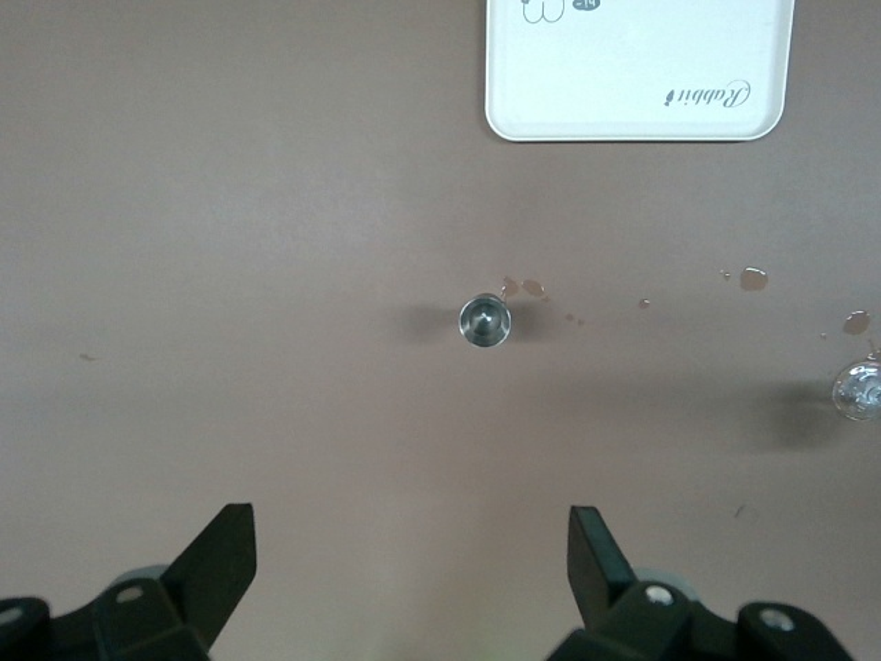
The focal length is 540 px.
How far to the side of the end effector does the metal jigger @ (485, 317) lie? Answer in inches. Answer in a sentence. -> The lateral shift required before the jaws line up with the metal jigger @ (485, 317) is 1.8 inches right.
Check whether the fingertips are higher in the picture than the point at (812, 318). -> No.
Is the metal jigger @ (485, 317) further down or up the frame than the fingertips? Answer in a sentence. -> In the frame, the metal jigger @ (485, 317) appears further up.
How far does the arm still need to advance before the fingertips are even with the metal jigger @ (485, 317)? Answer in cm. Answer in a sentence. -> The fingertips would draw level with the metal jigger @ (485, 317) after a forward move of 33.3 centimeters.
